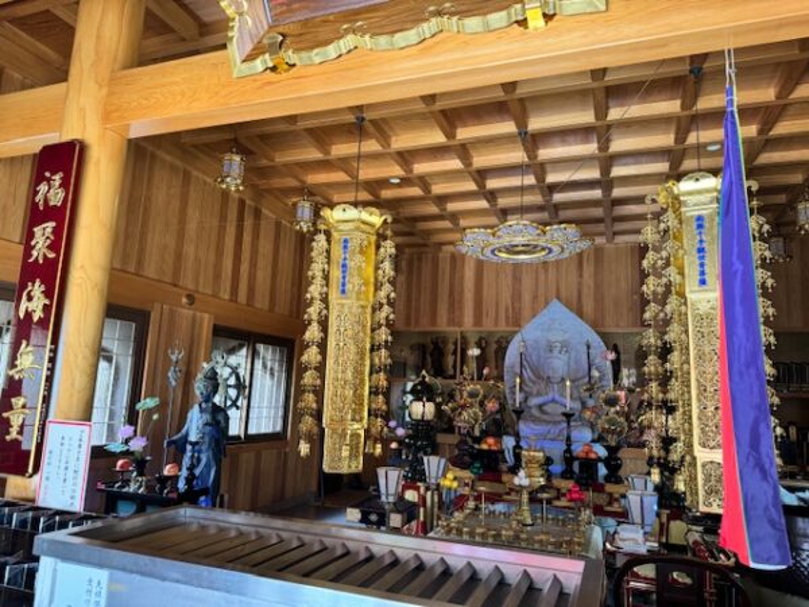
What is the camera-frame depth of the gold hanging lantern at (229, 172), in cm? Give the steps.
Opposite edges: (234, 146), (230, 191)
True span across the view ≈ 35.0 cm
Span in the image = √((234 − 230)² + (191 − 146)²) = 45 px
Focal length ≈ 530 px
Distance from the camera = focal length × true span / span in the image = 530 × 35.0 / 45 = 412.2 cm
